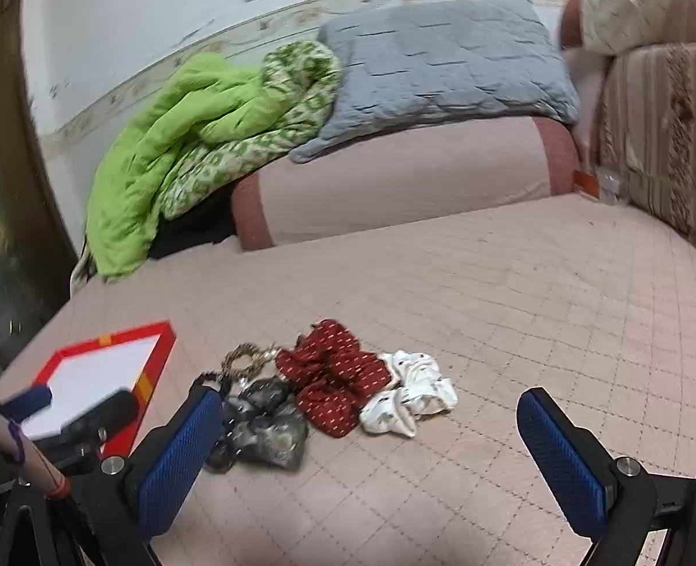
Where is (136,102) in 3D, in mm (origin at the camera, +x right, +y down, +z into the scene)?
(-723, -602, 923)

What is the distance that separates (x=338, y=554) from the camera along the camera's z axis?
18.1 centimetres

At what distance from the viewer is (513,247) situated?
1.635ft

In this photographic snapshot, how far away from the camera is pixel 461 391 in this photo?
29.2 centimetres

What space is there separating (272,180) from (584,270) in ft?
2.076

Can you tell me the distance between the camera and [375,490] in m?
0.221

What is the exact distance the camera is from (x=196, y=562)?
18.1cm

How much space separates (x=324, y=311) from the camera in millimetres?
471

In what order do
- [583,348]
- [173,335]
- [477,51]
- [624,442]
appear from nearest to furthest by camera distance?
[624,442] → [583,348] → [173,335] → [477,51]

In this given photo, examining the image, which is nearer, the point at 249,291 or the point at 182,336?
the point at 182,336

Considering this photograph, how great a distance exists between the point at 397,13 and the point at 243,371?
851 millimetres

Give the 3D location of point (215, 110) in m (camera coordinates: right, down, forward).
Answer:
(-0.328, -0.416, 0.745)

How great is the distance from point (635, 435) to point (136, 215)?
1.009m

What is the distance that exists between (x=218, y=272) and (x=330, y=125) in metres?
0.381

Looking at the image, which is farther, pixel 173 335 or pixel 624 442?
pixel 173 335

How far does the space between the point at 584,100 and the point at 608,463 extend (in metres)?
0.860

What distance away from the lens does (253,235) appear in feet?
2.584

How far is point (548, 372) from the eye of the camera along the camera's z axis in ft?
0.906

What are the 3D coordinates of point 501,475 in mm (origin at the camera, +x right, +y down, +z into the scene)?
(106, 136, 205)

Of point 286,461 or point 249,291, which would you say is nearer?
point 286,461

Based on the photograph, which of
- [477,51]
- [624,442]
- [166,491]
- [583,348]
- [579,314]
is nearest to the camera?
[166,491]

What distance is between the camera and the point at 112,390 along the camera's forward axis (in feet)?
1.255

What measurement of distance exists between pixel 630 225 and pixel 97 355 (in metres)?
0.926
